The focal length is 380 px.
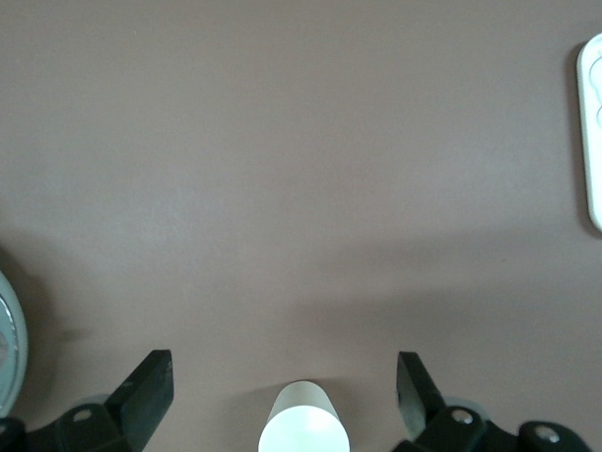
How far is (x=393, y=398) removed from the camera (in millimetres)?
403

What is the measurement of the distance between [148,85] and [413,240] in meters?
0.32

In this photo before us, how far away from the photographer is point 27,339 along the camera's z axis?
371mm

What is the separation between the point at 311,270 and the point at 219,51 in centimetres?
25.1

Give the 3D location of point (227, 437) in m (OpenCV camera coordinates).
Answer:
(-0.077, 0.221, 0.398)

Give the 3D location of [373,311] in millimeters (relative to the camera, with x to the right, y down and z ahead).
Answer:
(77, 91, 404)

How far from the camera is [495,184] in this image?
41.0cm

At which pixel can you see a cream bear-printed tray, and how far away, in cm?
(599, 185), 40.9 cm

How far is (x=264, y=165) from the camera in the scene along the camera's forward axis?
15.91 inches

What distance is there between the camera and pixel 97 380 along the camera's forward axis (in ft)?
1.30

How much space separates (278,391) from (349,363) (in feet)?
0.26

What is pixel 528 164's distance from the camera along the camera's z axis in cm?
41.1

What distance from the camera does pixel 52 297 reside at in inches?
15.62

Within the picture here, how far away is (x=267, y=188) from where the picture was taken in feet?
1.32

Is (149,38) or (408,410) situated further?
(149,38)

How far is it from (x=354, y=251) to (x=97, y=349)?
287 mm

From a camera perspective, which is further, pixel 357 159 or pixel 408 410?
pixel 357 159

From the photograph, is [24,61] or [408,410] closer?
[408,410]
